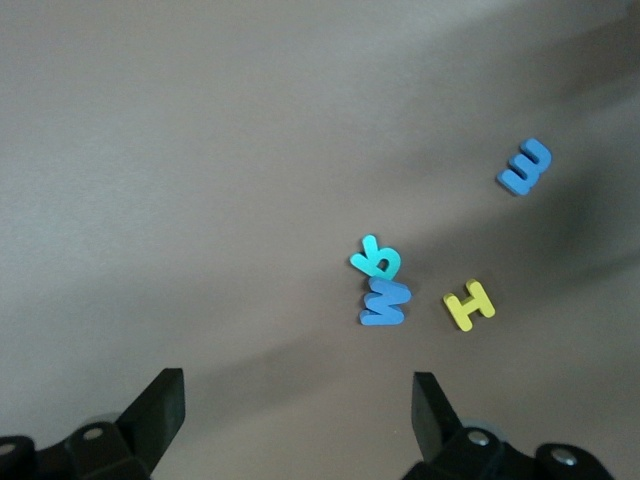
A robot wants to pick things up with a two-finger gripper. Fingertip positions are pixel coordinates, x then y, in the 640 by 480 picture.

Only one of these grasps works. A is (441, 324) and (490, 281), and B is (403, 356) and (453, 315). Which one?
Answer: A

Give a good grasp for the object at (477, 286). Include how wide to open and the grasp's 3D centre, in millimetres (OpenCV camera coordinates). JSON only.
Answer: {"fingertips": [[437, 321], [494, 285]], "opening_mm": 51, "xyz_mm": [110, 46, 296]}

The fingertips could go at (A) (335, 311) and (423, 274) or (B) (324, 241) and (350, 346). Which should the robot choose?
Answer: A

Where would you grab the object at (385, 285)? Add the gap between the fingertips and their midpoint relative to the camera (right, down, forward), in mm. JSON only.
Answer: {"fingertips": [[365, 226], [399, 328]], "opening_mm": 83, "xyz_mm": [44, 25, 287]}

